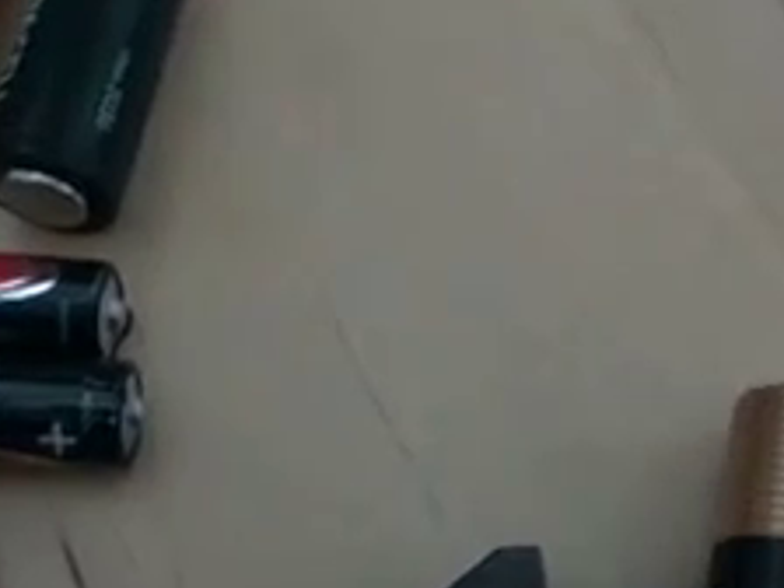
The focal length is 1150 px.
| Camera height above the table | 10.9 centimeters |
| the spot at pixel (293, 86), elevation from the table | 0.0 centimeters |
